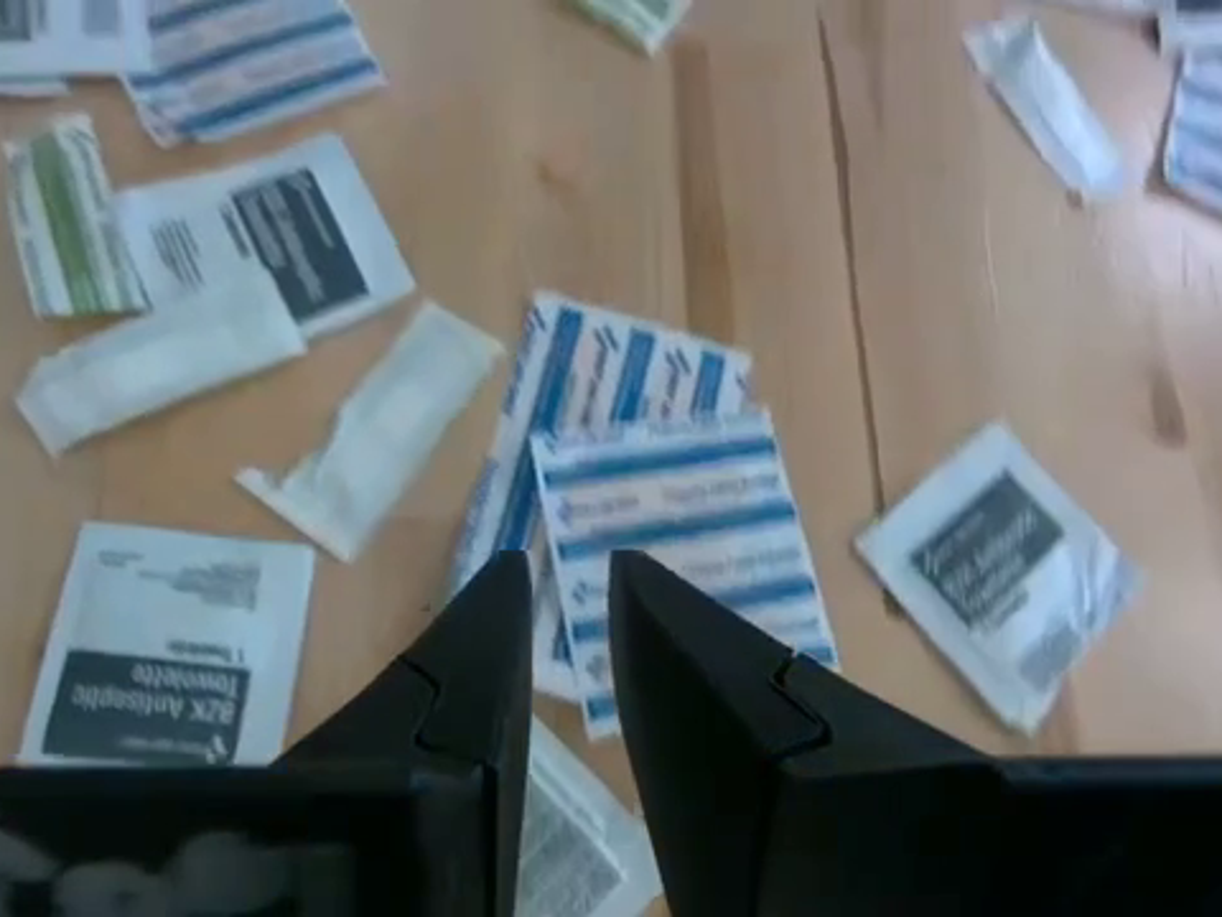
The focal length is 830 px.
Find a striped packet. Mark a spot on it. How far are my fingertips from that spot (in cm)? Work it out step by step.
Where the fingertips would meet: at (589, 597), depth ~ 10.9 cm
Striped packet: at (260, 59), depth ~ 20.7 cm
Forward = object depth - fingertip depth = 20.7 - 10.9 = 9.8 cm
Right of the fingertips ~ -7.3 cm
Down from the fingertips ~ -11.8 cm
Total distance = sqrt(forward**2 + right**2 + down**2) = sqrt(9.8**2 + (-7.3)**2 + (-11.8)**2) = 17.0 cm
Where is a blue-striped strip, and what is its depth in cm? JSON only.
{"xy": [770, 513], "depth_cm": 18.9}
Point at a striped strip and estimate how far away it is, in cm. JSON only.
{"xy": [520, 513], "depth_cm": 18.3}
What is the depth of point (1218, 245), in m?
0.225
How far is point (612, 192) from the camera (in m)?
0.209
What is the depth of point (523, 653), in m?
0.078
